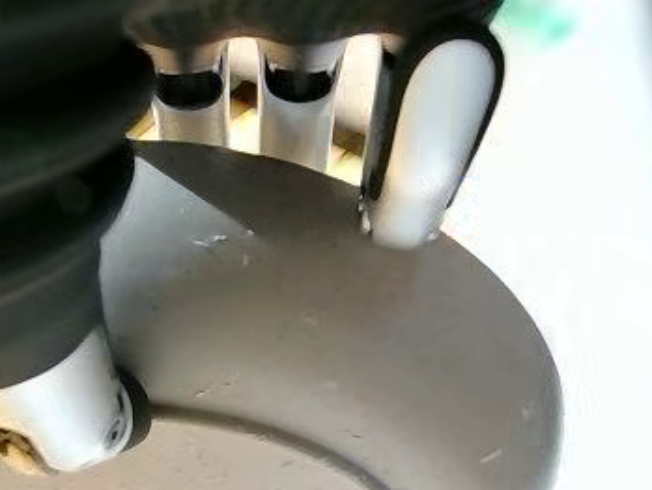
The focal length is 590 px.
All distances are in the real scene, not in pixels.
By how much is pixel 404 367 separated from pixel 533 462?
4.3cm

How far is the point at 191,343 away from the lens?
4.38 inches

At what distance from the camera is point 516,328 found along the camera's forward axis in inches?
5.68

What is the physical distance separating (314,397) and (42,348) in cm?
6.4

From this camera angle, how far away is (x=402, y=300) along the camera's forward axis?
0.418 ft

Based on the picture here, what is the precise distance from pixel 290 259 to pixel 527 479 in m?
0.08

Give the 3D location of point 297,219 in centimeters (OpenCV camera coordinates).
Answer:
(-0.6, -0.5, 12.1)

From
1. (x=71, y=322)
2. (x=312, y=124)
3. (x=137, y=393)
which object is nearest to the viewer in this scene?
(x=71, y=322)

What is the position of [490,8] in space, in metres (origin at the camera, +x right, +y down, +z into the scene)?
(0.023, -0.033, 0.100)

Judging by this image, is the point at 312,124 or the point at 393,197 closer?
the point at 393,197

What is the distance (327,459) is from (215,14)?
3.55 inches

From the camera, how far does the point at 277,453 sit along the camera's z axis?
12.8 cm

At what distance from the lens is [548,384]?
0.15m

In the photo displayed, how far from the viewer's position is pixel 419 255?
13.2cm

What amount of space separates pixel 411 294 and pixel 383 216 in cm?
2.1

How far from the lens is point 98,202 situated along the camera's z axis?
60 millimetres

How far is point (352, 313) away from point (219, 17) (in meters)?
0.06

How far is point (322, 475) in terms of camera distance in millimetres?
133

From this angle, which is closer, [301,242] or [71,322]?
[71,322]

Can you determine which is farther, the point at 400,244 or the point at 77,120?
the point at 400,244

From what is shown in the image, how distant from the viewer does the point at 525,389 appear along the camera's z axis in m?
0.14

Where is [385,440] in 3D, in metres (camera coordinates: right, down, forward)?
(0.013, 0.042, 0.128)

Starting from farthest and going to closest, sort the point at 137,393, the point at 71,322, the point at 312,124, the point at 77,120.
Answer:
the point at 312,124 > the point at 137,393 > the point at 71,322 > the point at 77,120
